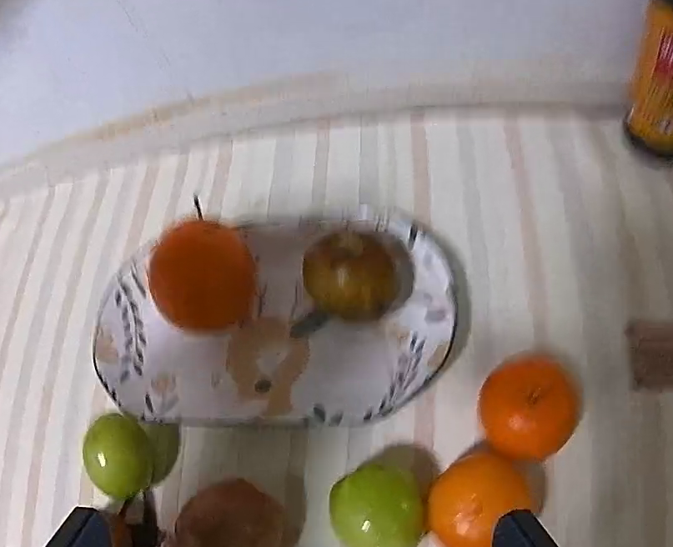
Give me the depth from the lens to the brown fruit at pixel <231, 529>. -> 26.6 cm
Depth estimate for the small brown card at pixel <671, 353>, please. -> 30.8 cm
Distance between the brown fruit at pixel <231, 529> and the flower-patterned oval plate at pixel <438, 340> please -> 17.4 cm
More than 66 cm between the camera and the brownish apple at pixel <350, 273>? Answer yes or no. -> no
